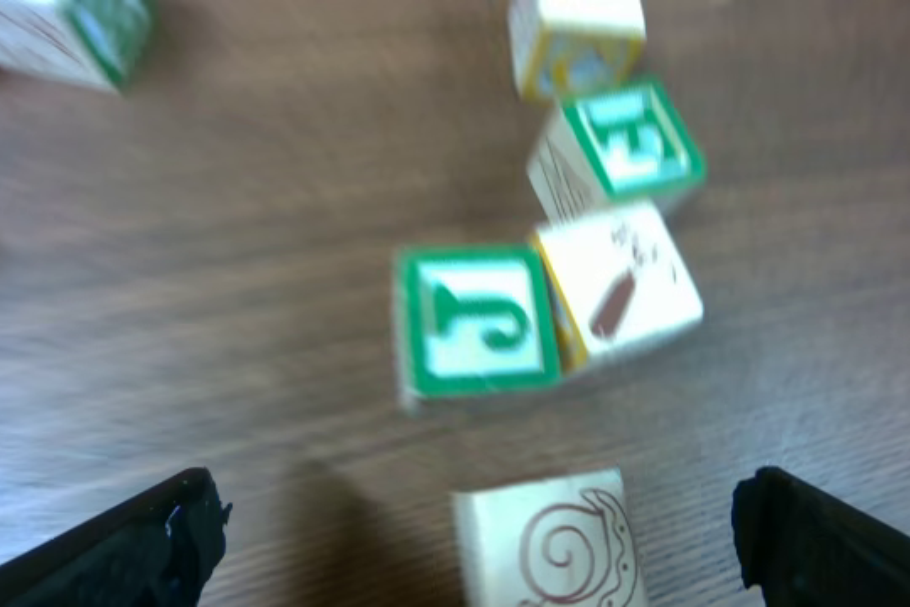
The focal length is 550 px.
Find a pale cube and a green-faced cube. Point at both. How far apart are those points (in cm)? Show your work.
Pale cube: at (626, 295), depth ≈ 11.7 cm
Green-faced cube: at (617, 154), depth ≈ 12.9 cm
Gap in the image plane ≈ 3.4 cm
Depth gap = 12.9 − 11.7 = 1.2 cm
Straight-line distance = √(gap in the image plane² + depth gap²) = √(3.4² + 1.2²) = 3.6 cm
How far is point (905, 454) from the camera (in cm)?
15.1
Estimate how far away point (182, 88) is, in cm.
14.8
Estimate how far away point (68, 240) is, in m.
0.130
